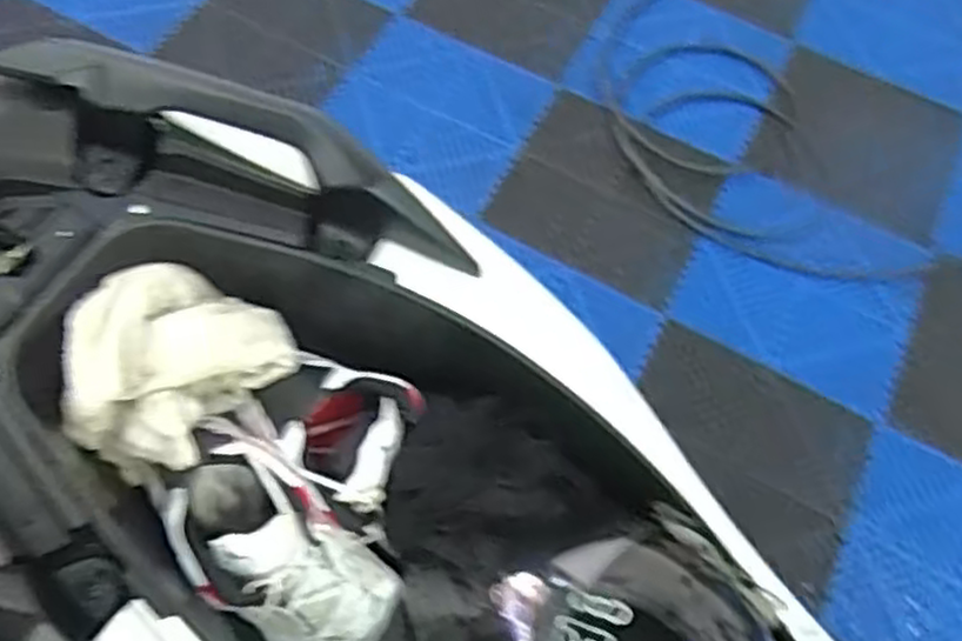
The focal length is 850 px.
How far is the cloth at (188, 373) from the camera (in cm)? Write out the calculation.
Edge pixels: (78, 446), (239, 298)
Physical span ≈ 16.7 cm
Span in pixels = √((239 − 78)² + (446 − 298)²) = 219 px
Distance from the camera = focal length × physical span / span in pixels = 850 × 16.7 / 219 = 64.8 cm
